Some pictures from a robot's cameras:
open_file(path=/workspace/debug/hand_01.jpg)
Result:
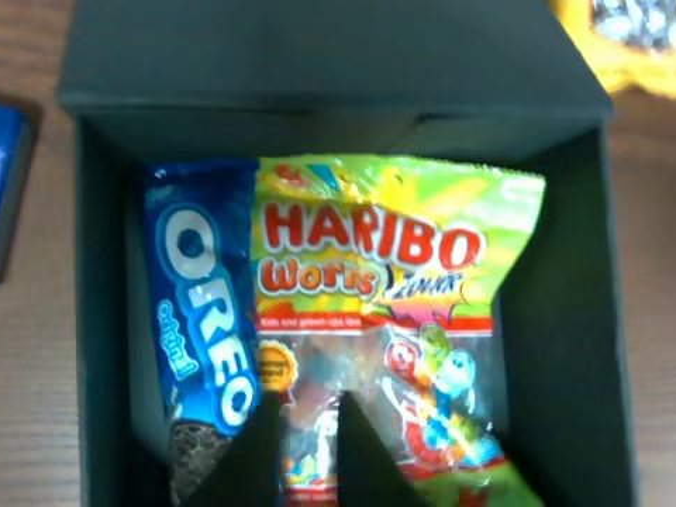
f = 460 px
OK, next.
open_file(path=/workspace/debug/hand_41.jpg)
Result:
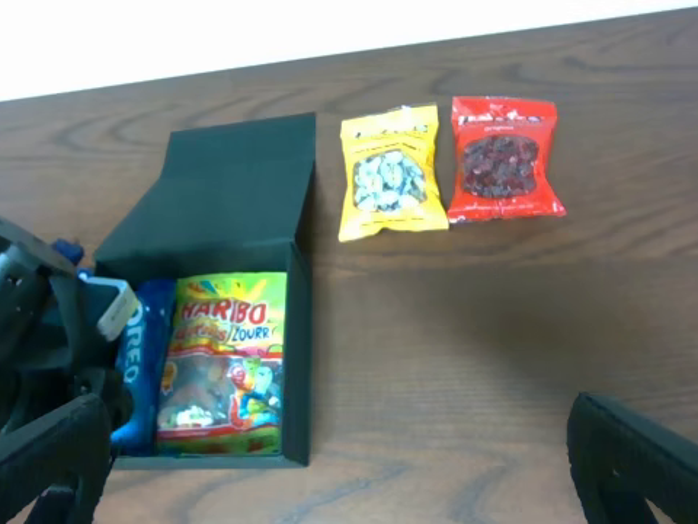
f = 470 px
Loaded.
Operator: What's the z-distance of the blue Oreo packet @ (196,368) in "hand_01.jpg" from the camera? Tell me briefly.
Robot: That's 170 mm.
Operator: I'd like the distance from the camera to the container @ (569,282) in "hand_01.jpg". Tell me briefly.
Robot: The camera is 205 mm from the container @ (569,282) in "hand_01.jpg".
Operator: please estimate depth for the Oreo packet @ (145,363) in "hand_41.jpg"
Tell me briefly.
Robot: I'd say 429 mm.
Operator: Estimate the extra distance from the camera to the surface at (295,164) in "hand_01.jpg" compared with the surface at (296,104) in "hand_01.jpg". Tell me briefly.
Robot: Estimated 52 mm.
